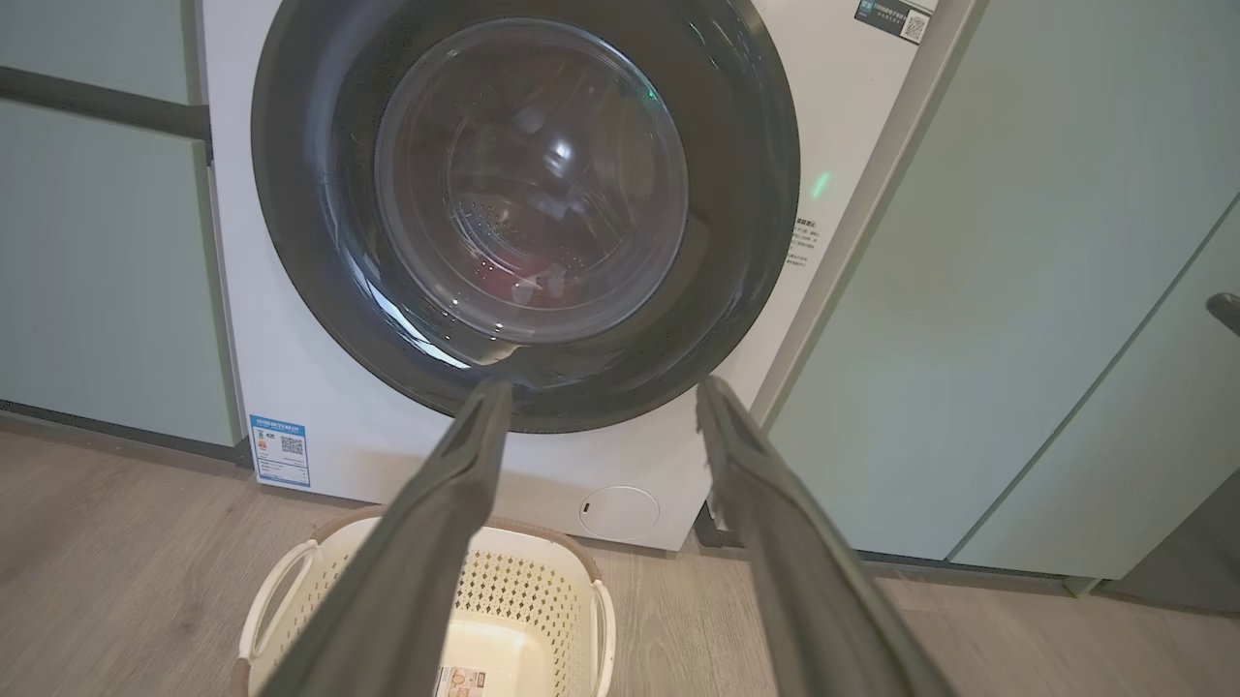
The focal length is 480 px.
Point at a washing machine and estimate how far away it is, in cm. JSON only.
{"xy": [536, 180], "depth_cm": 47.2}
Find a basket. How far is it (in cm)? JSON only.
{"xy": [531, 625], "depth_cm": 56.5}
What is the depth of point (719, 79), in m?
0.398
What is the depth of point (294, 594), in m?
0.428
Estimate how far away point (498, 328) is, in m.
0.536
